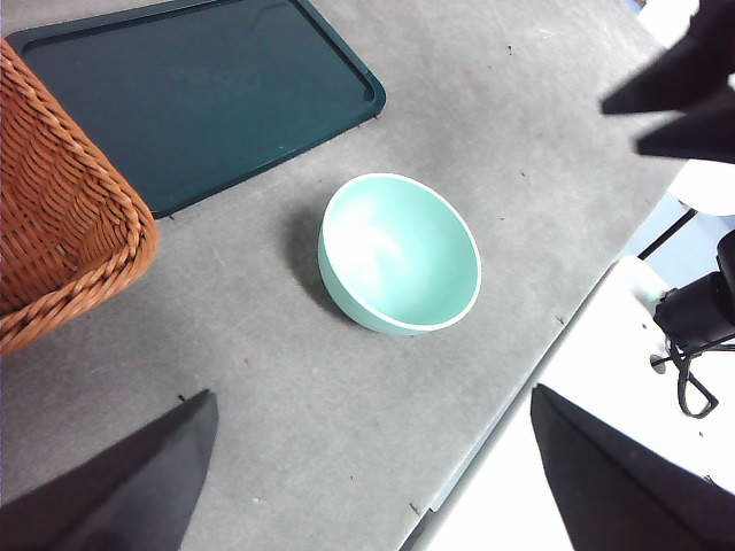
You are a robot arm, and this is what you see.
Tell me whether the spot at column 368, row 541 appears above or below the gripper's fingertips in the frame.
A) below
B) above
A

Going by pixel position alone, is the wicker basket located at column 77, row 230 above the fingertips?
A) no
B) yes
B

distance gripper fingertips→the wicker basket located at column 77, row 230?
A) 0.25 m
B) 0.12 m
A

